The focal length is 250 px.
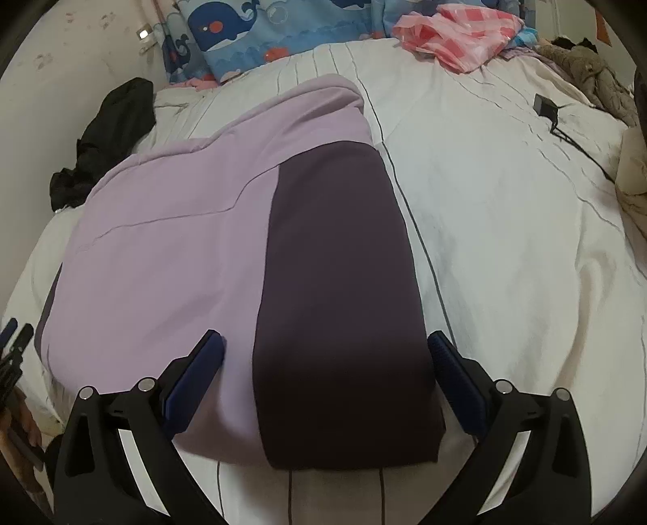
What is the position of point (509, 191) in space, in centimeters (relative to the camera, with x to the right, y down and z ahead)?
(17.7, -6.8, 17.9)

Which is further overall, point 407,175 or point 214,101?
point 214,101

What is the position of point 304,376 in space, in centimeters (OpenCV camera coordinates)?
(-0.7, 4.7, 9.6)

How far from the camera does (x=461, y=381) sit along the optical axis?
7.3 cm

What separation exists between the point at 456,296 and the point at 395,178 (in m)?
0.129

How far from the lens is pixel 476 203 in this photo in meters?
0.179

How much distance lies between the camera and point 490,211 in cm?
17.2

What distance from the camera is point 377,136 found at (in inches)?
10.72

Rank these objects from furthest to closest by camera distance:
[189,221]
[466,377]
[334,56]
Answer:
1. [334,56]
2. [189,221]
3. [466,377]

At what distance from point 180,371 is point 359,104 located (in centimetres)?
26.1

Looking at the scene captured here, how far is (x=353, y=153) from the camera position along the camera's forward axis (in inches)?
6.15

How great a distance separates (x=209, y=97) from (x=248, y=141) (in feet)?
2.341

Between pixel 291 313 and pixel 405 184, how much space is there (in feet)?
0.547

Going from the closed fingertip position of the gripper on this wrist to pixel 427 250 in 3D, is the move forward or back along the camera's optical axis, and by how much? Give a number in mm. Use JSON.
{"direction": "forward", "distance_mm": 40}

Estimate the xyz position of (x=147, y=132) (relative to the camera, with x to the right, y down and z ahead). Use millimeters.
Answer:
(-602, -451, 610)

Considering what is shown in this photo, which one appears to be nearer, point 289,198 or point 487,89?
point 289,198

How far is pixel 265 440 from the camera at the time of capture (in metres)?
0.089

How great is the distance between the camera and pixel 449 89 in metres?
0.324

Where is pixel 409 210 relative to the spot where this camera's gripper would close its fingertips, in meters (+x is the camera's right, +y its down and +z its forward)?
(0.071, -0.080, 0.066)

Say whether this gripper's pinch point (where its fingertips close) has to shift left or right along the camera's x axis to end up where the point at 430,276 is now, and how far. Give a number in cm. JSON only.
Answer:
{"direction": "right", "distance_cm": 7.2}

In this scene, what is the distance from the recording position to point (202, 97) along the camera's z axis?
69.2 cm

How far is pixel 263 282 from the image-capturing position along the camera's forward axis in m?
0.123

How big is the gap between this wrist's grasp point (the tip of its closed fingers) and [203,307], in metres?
0.071

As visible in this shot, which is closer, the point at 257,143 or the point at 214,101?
the point at 257,143

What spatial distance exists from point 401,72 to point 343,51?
269mm

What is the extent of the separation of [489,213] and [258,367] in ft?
0.660

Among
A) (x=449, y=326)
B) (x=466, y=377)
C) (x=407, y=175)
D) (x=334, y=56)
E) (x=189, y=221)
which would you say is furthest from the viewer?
(x=334, y=56)
